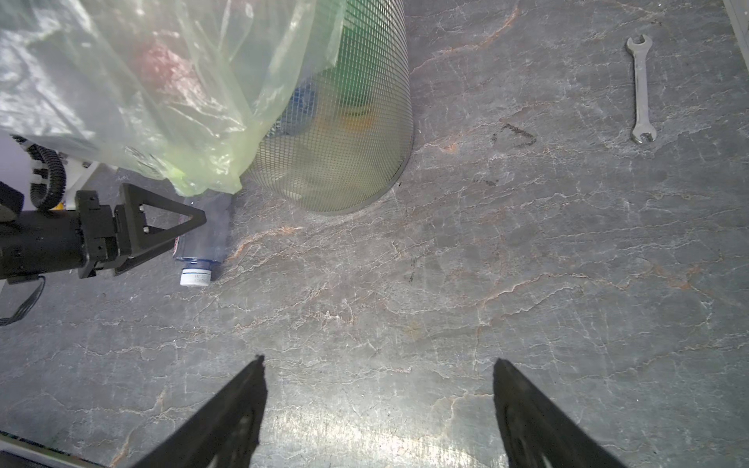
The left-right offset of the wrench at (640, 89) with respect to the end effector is 30.4 centimeters to the right.
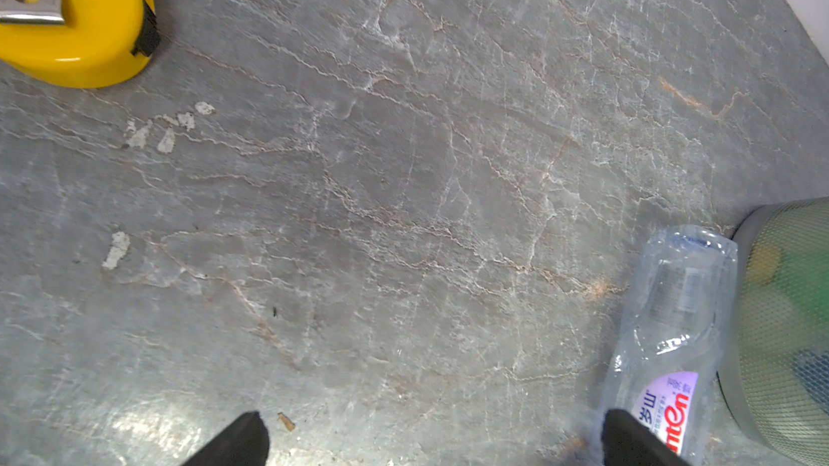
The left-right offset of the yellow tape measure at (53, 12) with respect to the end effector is 12.8 centimeters to the left.
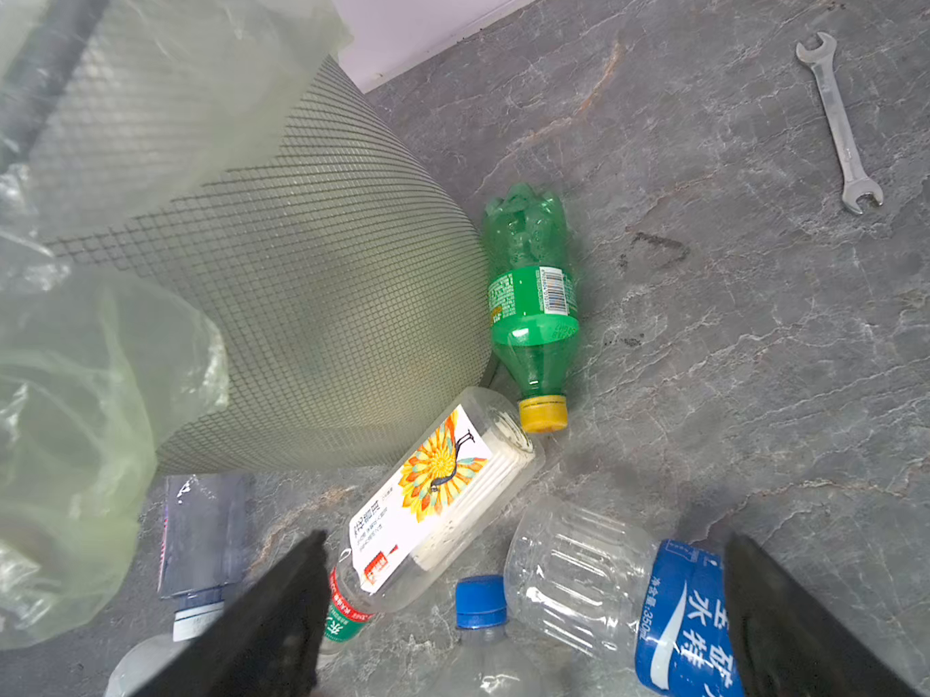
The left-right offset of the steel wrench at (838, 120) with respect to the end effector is 21.4 centimeters to the right.
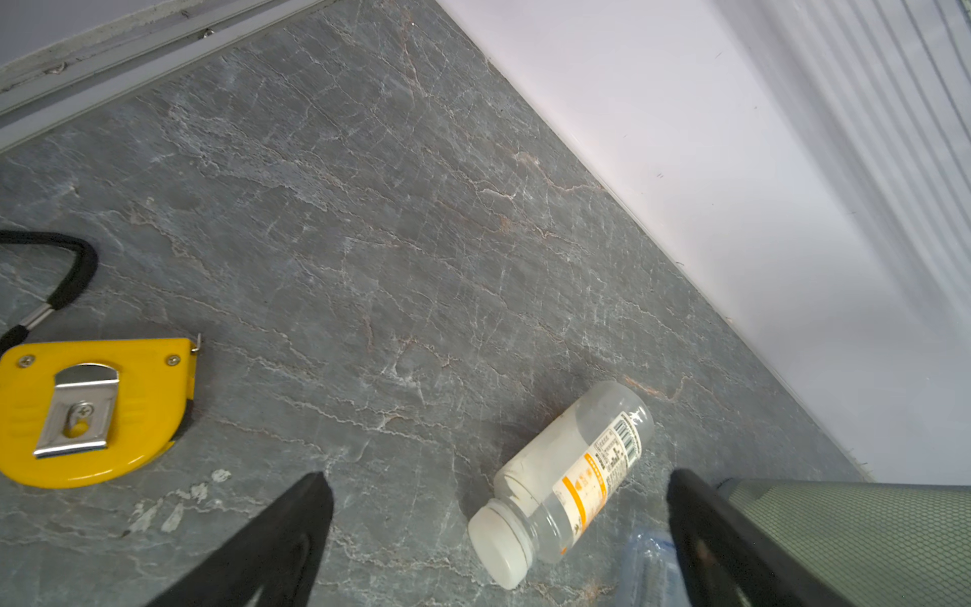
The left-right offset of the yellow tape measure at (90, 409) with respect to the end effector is 15.9 centimeters to the left.
